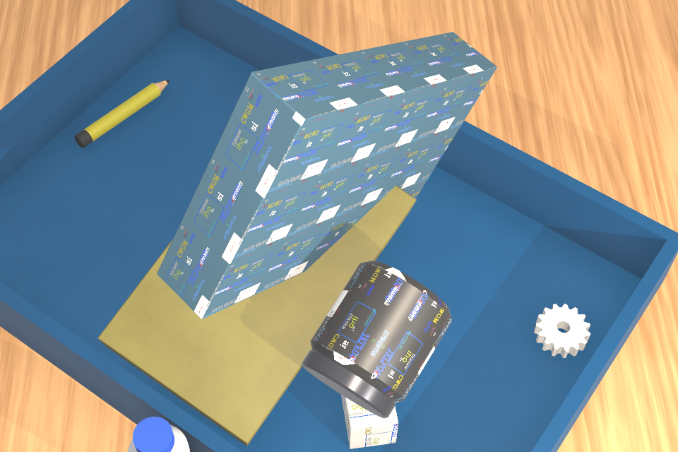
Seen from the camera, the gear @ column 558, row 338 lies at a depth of 94.2 cm.
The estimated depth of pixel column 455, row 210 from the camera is 103.7 cm.
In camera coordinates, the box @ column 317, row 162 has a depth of 74.8 cm.
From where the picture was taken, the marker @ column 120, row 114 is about 108.6 cm away.
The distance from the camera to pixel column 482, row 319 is 96.8 cm.
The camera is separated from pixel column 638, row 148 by 108.8 cm.
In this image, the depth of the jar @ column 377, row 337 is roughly 80.4 cm.
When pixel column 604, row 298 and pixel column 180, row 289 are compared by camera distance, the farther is pixel column 604, row 298.
